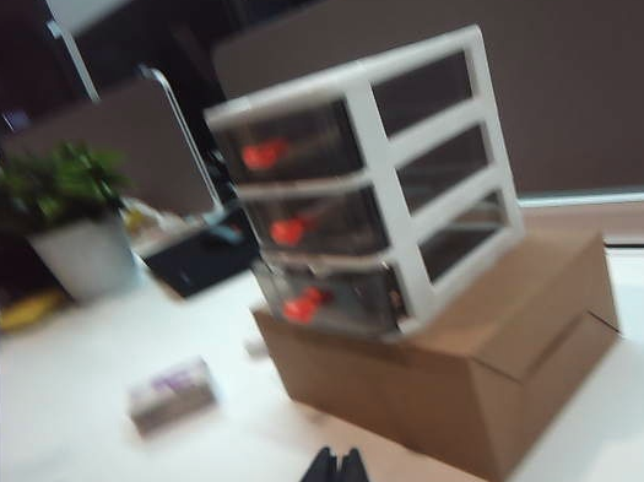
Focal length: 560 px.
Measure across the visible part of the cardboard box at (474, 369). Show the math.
True size ≈ 23.6 cm
Edges: (328, 411), (616, 329)
Apparent size = √((616 - 328)² + (411 - 329)²) = 299 px
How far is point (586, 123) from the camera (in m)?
0.671
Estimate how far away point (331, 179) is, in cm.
32.8
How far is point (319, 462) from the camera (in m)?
0.090
